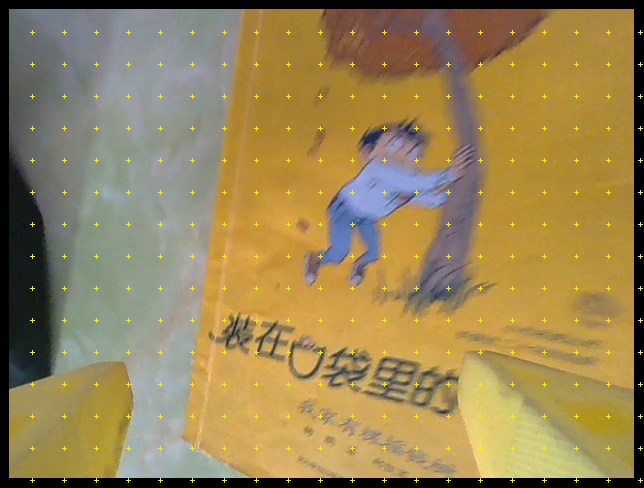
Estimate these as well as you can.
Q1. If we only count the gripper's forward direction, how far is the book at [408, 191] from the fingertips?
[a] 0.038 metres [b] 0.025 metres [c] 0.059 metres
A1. [c]

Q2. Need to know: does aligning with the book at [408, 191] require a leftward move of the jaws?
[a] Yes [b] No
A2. [b]

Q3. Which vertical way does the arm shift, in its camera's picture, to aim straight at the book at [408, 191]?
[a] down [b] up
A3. [b]

